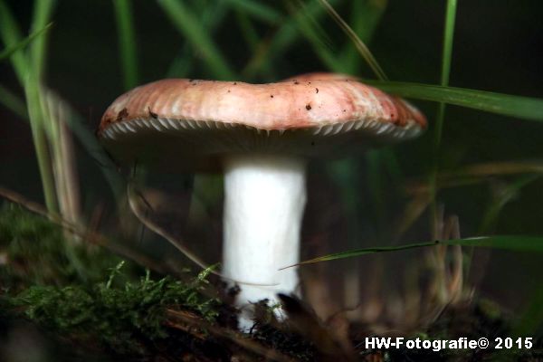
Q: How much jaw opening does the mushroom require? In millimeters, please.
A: 73
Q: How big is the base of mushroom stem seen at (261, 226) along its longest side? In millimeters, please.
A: 43
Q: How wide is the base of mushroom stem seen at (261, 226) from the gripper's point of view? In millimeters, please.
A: 19
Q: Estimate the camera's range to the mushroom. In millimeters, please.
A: 189
